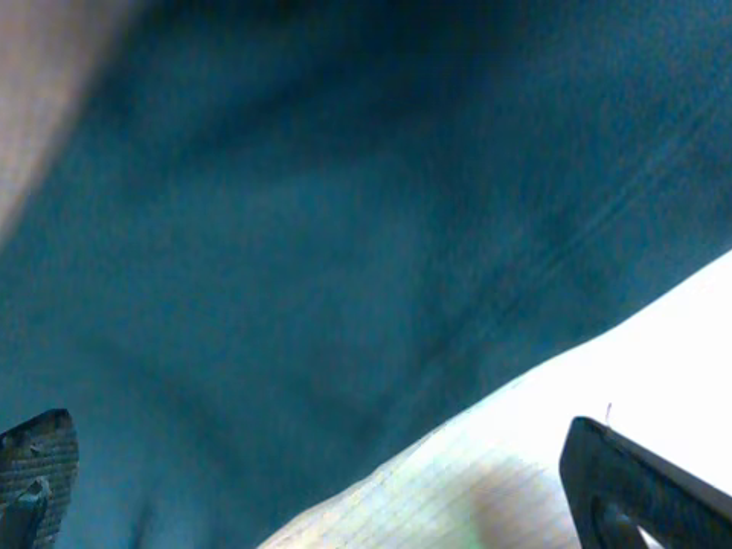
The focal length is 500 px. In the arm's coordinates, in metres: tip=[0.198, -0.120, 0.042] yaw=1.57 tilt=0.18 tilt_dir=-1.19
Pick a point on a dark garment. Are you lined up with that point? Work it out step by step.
Dark garment: at (375, 195)
Going straight down, the gripper lands at: (352, 300)
Gap right in the image ≈ 0.005 m
Gap up in the image ≈ 0.032 m
Image right, in the arm's axes = (cos(yaw), sin(yaw)) = (cos(1.57), sin(1.57)) = (0.001, 1.000)
Image up, in the arm's axes = (-sin(yaw), cos(yaw)) = (-1.000, 0.001)
Move = gap right * image right + gap up * image up = 0.005 * (0.001, 1.000) + 0.032 * (-1.000, 0.001) = (-0.032, 0.005) m
Goal = tip + move = (0.198, -0.120) + (-0.032, 0.005) = (0.166, -0.115) m
Distance to move = sqrt((-0.032)^2 + 0.005^2) = 0.032 m
Lined up (within 0.02 m)? 0.032 >= 0.02, so no
